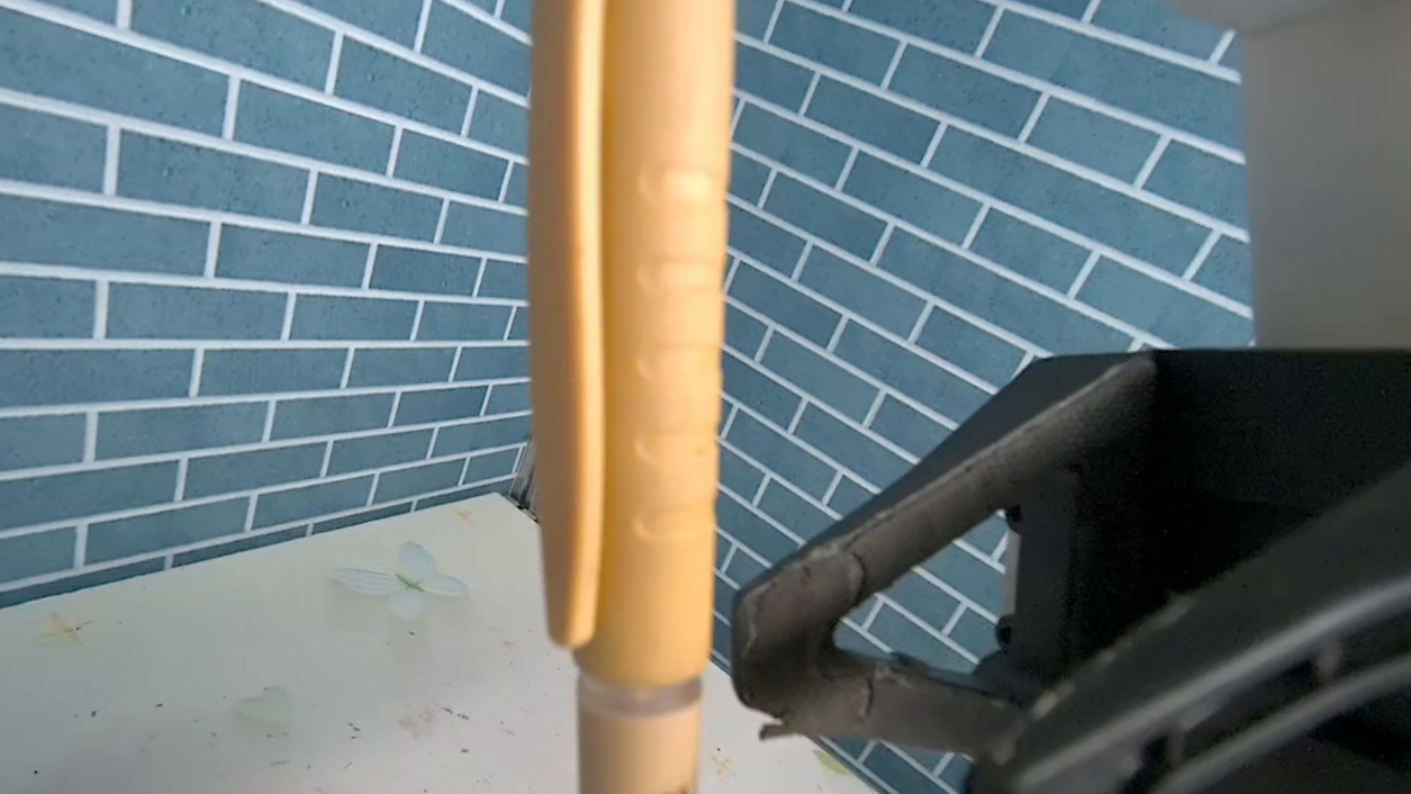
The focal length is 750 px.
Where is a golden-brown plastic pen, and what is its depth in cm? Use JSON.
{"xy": [631, 15], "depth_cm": 5.4}
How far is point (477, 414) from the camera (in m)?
0.765
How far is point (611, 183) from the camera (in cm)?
5.6
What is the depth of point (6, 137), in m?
0.369
